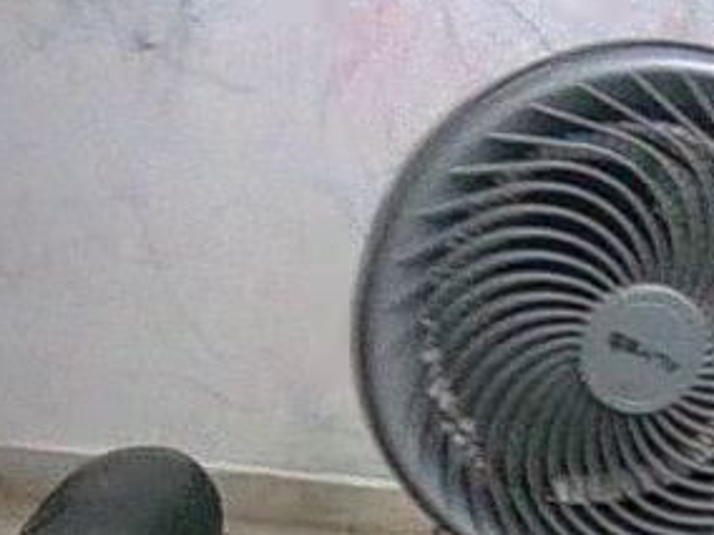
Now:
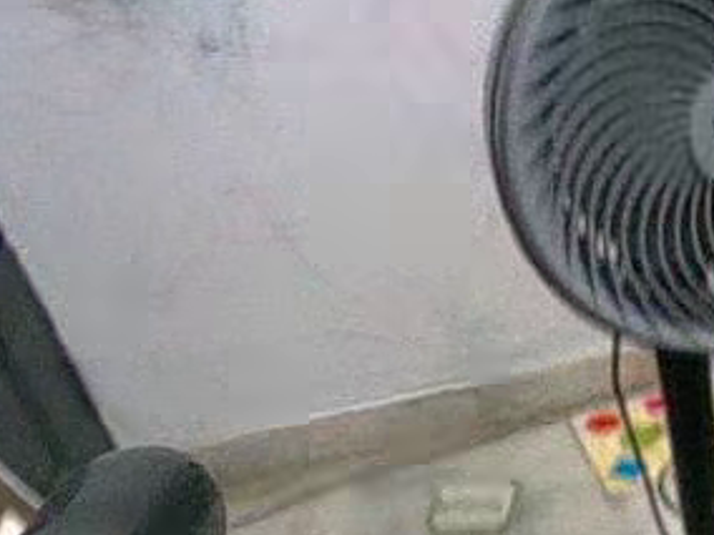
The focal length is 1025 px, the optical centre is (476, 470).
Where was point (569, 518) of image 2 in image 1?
out of view
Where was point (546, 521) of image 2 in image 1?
out of view
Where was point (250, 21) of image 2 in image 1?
[198, 36]
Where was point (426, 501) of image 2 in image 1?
out of view
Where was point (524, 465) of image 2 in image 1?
out of view
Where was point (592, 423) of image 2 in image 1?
out of view
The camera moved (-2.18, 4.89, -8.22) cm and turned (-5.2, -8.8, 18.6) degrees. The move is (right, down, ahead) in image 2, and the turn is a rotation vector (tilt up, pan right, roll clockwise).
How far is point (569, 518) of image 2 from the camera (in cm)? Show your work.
In image 1: out of view, so can't triangulate
Estimated depth ≈ 130.9 cm
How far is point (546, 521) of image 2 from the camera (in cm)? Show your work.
In image 1: out of view, so can't triangulate
Estimated depth ≈ 131.3 cm
